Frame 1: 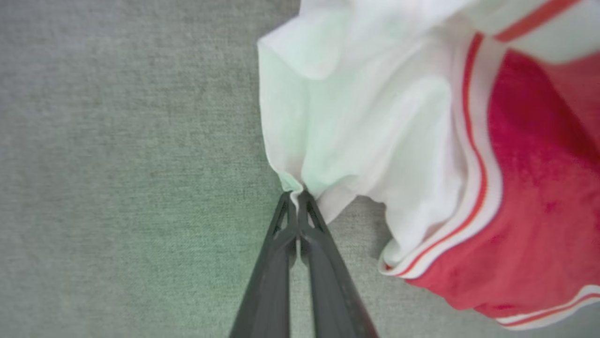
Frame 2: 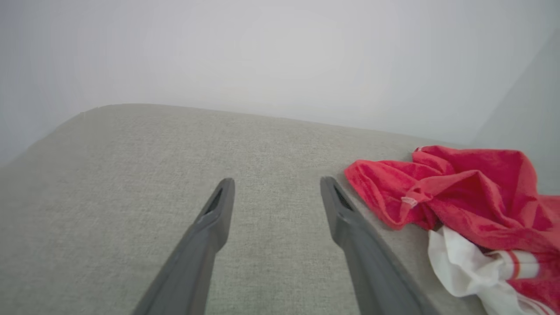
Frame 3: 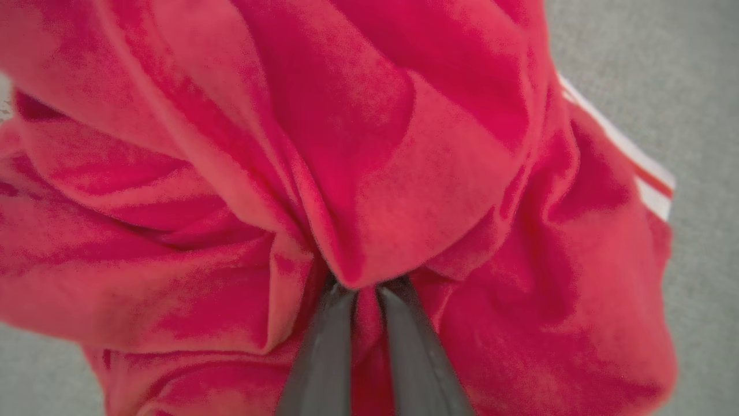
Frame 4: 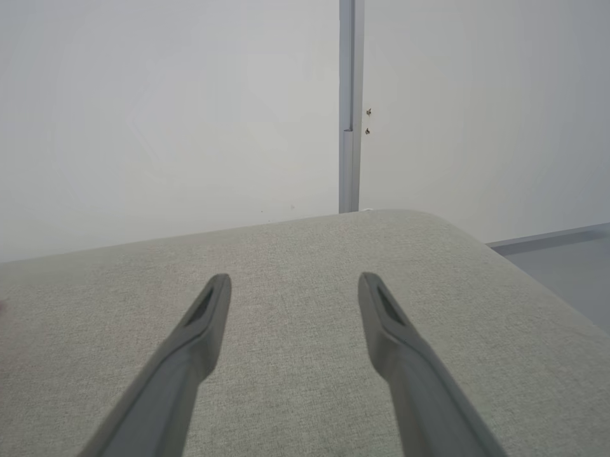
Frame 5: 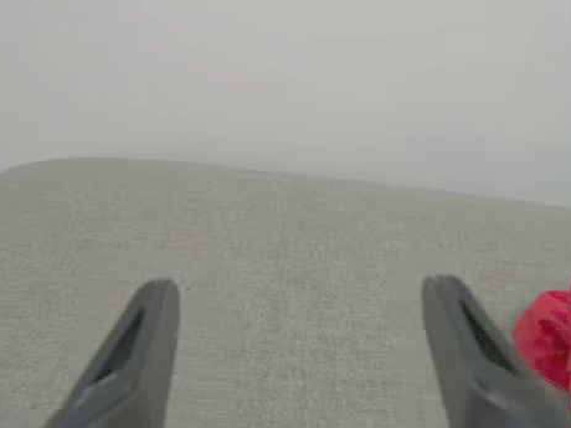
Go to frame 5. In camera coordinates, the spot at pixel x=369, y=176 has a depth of 65.5 centimeters.
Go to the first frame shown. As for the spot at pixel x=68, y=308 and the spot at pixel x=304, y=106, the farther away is the spot at pixel x=68, y=308.
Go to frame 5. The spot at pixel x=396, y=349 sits 31.6 centimeters from the camera.
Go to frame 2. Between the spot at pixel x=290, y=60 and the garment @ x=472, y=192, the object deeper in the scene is the spot at pixel x=290, y=60.
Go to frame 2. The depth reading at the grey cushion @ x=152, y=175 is 23.6 centimeters.
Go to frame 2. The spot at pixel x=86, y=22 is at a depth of 40.7 centimeters.
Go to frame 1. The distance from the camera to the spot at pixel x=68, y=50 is 7.8 centimeters.
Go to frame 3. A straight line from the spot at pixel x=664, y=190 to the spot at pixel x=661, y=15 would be 7.6 centimeters long.
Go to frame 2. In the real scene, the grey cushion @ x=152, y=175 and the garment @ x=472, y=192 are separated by 33.6 centimeters, point to point.
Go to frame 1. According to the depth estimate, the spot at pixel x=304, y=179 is 8.9 centimeters from the camera.
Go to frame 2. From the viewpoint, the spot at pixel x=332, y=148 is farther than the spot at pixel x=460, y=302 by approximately 15.0 centimeters.
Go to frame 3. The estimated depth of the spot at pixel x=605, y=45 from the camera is 10.6 centimeters.
